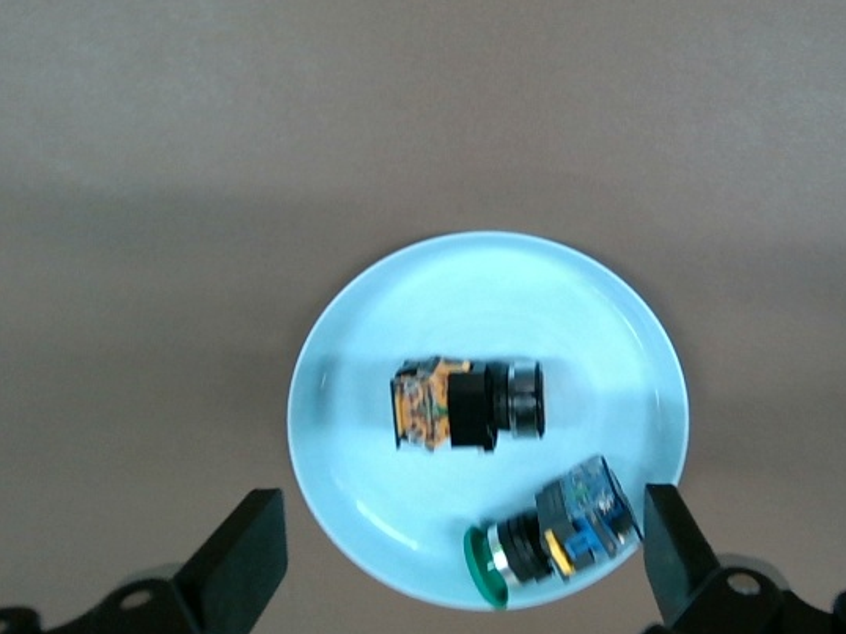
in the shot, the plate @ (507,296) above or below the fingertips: Above.
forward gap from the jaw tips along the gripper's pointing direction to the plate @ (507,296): 0.128 metres.
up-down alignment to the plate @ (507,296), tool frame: Up: 0.038 metres.
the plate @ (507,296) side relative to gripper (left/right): Right.
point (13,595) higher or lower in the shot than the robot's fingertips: Lower.
